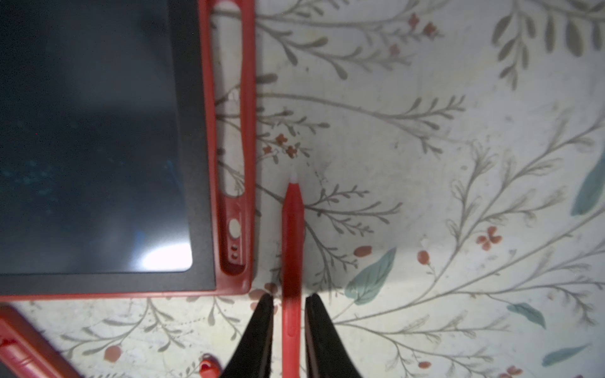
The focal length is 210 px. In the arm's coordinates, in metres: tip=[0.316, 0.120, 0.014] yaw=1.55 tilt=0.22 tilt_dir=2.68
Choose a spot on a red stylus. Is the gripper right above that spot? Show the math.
Red stylus: at (293, 210)
Where the gripper would land: (294, 301)
Gap right in the image ≈ 0.000 m
Gap up in the image ≈ 0.043 m
Image right, in the arm's axes = (cos(yaw), sin(yaw)) = (cos(1.55), sin(1.55)) = (0.021, 1.000)
Image up, in the arm's axes = (-sin(yaw), cos(yaw)) = (-1.000, 0.021)
Move = gap right × image right + gap up × image up = 0.000 × (0.021, 1.000) + 0.043 × (-1.000, 0.021) = (-0.043, 0.001) m
Target = tip + move = (0.316, 0.120) + (-0.043, 0.001) = (0.273, 0.121) m
Length of the move = √((-0.043)² + 0.001²) = 0.043 m
Lined up (within 0.02 m)? 0.043 ≥ 0.02, so no
